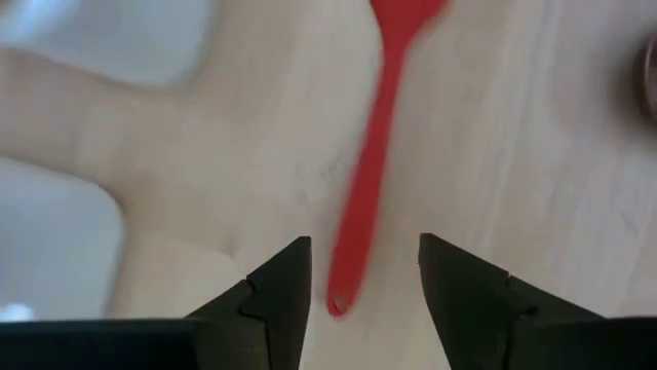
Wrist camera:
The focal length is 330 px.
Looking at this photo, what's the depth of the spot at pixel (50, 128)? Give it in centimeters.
Around 16.6 centimeters

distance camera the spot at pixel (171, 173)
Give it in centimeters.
Around 16.5 centimeters

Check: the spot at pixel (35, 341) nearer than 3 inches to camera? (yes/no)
Yes

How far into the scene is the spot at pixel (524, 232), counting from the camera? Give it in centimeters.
Around 16.0 centimeters

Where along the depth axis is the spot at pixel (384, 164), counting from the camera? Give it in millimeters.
Around 161 millimeters

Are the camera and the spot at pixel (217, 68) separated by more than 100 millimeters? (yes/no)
Yes

